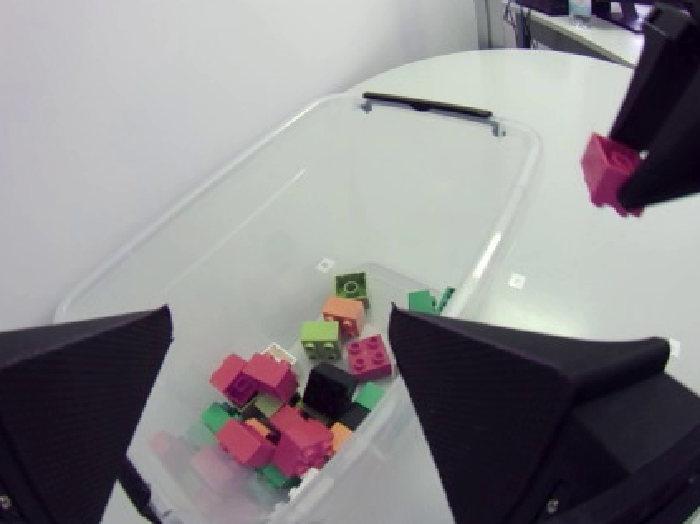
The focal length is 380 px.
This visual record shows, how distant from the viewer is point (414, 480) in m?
0.248

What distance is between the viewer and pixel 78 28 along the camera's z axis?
0.987ft

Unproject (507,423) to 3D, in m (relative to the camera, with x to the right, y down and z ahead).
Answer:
(0.029, 0.029, 0.059)

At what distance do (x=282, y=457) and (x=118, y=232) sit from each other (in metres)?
0.408

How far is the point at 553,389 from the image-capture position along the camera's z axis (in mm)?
48

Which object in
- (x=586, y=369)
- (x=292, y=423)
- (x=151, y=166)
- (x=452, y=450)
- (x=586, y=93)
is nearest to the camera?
(x=586, y=369)

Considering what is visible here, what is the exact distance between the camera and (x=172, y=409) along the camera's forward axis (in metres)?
0.232

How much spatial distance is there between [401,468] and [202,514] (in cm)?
18.1

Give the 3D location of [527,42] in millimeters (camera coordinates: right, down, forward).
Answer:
(724, -795, 1145)

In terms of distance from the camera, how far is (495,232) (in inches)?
6.47

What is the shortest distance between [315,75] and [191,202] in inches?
21.10

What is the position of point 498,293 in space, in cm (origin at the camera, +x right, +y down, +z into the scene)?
(14.6, 3.3, 34.6)

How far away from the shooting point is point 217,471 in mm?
190

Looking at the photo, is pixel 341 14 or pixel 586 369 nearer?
pixel 586 369

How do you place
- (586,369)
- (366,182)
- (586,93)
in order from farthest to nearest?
(586,93)
(366,182)
(586,369)

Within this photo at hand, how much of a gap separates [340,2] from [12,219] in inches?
27.67

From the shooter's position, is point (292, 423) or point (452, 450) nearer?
point (452, 450)

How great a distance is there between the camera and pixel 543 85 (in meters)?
0.614

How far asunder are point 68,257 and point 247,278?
0.329 metres

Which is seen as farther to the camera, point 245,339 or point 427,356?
point 245,339

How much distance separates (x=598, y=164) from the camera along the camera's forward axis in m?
0.138

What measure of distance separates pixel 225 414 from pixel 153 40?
0.471m

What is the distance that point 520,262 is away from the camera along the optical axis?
365 mm
